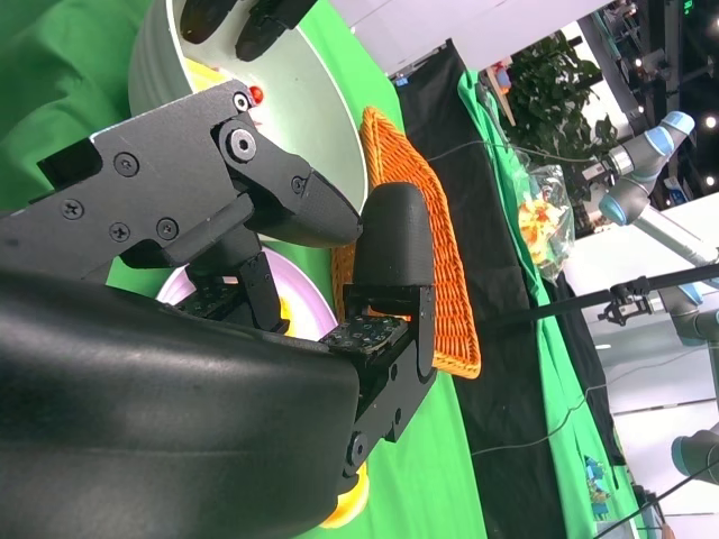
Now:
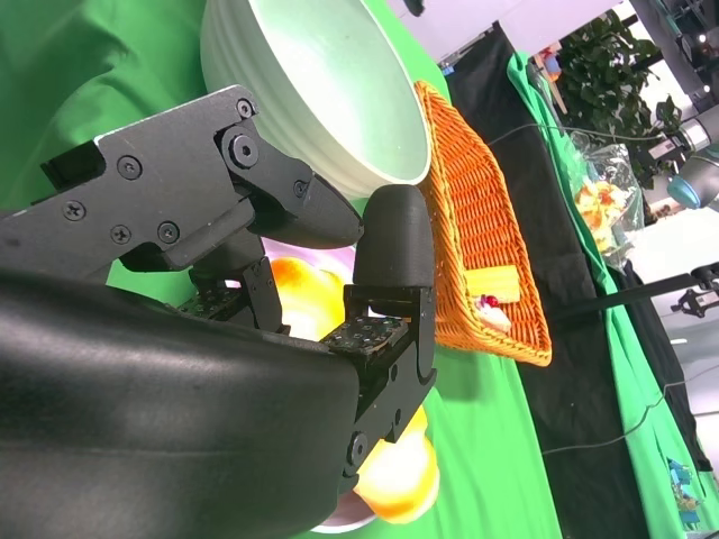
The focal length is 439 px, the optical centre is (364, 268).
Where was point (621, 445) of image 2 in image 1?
[545, 445]
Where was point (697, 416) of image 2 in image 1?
[615, 415]
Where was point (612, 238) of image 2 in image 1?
[548, 251]
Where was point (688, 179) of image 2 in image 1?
[616, 198]
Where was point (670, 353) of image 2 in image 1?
[594, 358]
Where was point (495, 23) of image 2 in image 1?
[449, 40]
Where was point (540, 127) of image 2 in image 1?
[486, 144]
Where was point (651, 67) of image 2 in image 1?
[592, 87]
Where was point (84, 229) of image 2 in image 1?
on the gripper
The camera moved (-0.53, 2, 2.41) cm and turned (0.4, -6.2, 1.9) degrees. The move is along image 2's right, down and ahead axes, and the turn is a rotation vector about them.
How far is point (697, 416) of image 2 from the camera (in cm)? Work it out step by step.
Same point in image 1: (615, 415)
Lens distortion: small
Without the rotation = (615, 415) rotated by (-0.4, 6.2, -1.9) degrees = (689, 419)
Shift in x = 689 - 697 = -8 px, too small to triangulate
Depth ≈ 139.0 cm
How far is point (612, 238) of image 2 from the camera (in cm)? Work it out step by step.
Same point in image 1: (548, 251)
Lens distortion: small
Without the rotation = (548, 251) rotated by (-0.4, 6.2, -1.9) degrees = (606, 246)
Shift in y = 246 - 238 = 8 px, too small to triangulate
Depth ≈ 90.4 cm
